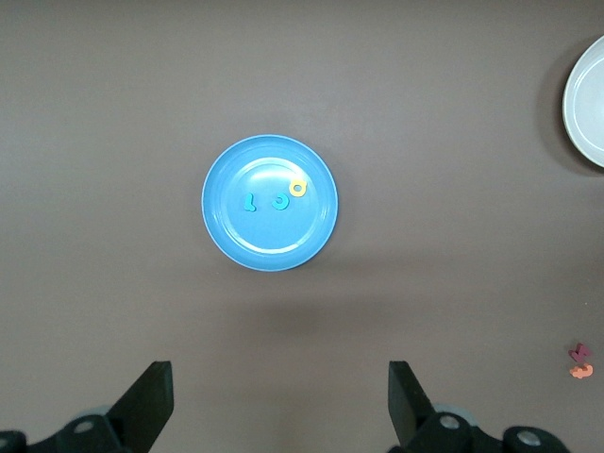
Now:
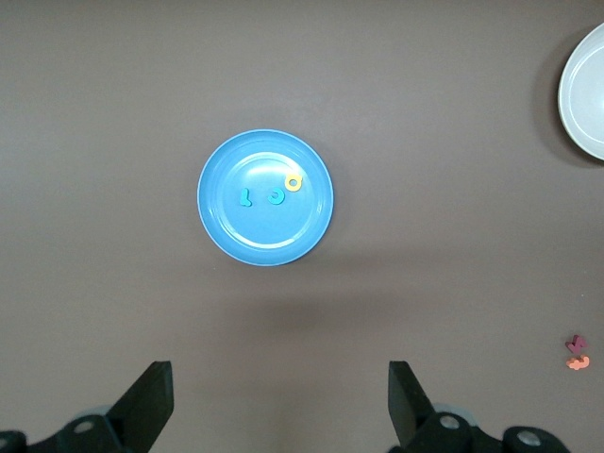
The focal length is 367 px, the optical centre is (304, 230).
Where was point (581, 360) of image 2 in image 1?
[585, 368]
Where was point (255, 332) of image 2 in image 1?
[257, 337]
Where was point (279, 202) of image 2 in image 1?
[284, 207]
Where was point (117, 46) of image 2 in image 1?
[123, 51]
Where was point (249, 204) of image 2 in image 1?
[253, 209]
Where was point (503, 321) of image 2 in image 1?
[506, 328]
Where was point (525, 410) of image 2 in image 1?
[528, 418]
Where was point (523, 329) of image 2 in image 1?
[526, 337]
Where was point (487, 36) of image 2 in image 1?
[492, 44]
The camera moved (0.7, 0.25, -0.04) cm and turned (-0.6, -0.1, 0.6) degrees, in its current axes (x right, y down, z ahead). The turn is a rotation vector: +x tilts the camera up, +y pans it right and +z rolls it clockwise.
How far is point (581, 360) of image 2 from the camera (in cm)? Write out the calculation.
In image 1: (585, 368)
Lens distortion: small
Without the rotation = (585, 368) rotated by (0.6, 0.1, -0.6) degrees = (586, 361)
Disparity in x = 586 - 581 = 5 px, too small to triangulate
Depth by eye ≈ 56.4 cm
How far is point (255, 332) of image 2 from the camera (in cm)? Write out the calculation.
In image 1: (257, 337)
Lens distortion: small
Without the rotation = (257, 337) rotated by (0.6, 0.1, -0.6) degrees = (259, 333)
Disparity in x = 259 - 255 = 4 px, too small to triangulate
Depth by eye ≈ 58.2 cm
